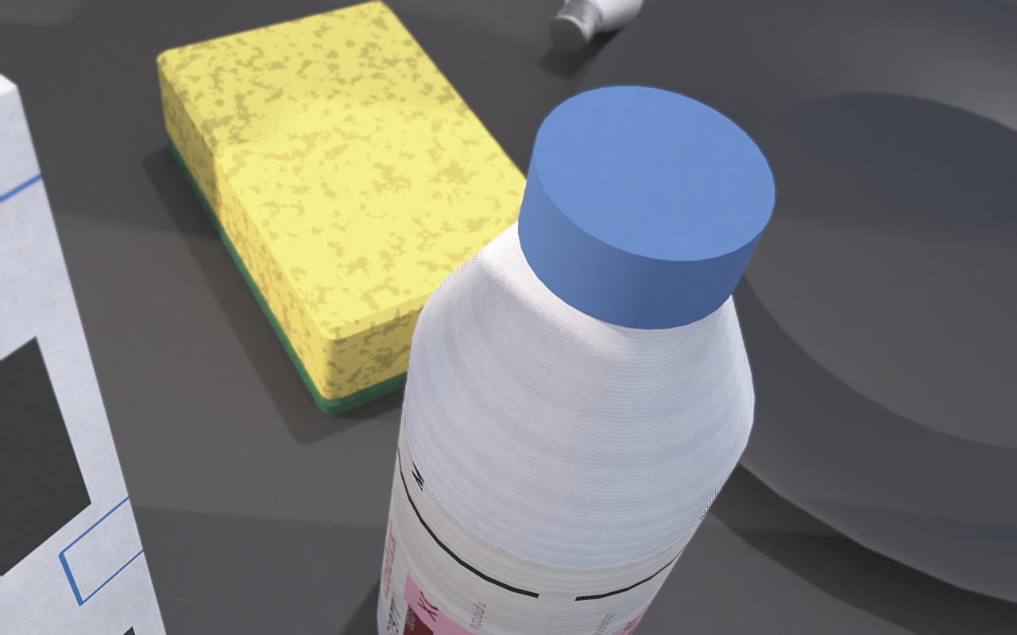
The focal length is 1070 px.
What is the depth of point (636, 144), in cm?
13.2
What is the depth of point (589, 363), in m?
0.14
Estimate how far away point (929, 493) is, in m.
0.26
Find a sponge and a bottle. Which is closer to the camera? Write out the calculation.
Sponge: pixel (337, 184), depth ≈ 26.5 cm
Bottle: pixel (579, 379), depth ≈ 13.8 cm
Depths: 13.8 < 26.5
Closer: bottle
